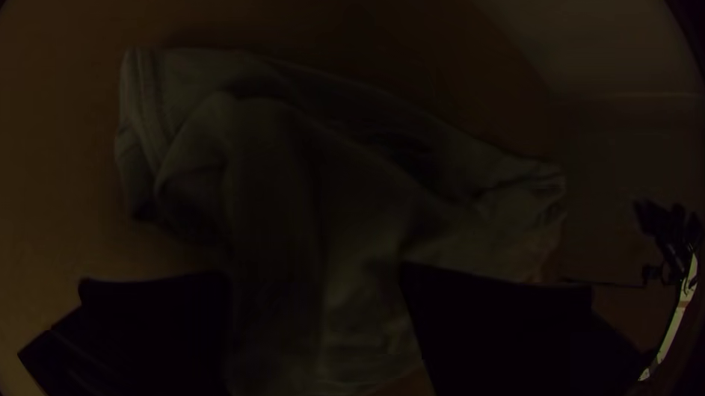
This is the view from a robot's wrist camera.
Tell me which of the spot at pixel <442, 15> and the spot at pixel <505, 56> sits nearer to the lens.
The spot at pixel <442, 15>, by the look of it.
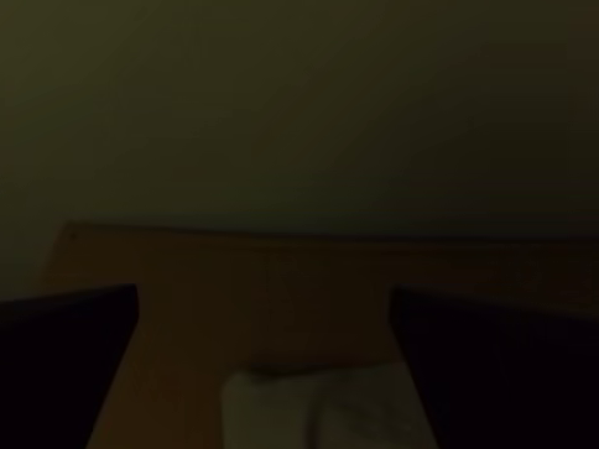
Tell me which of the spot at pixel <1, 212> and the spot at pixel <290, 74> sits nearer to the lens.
The spot at pixel <290, 74>, by the look of it.
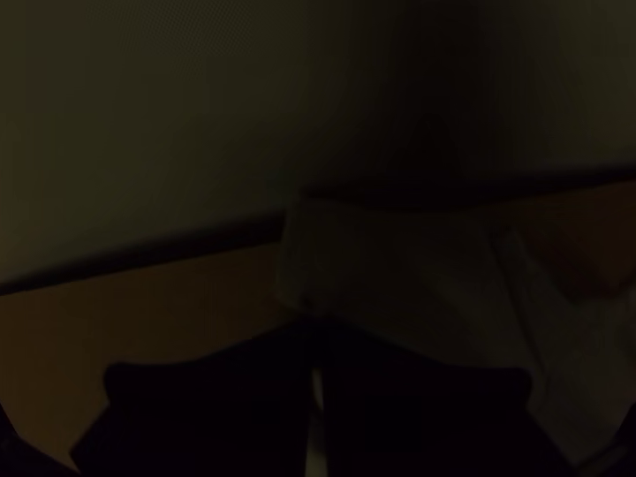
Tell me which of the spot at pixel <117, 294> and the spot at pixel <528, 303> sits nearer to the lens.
The spot at pixel <528, 303>, by the look of it.
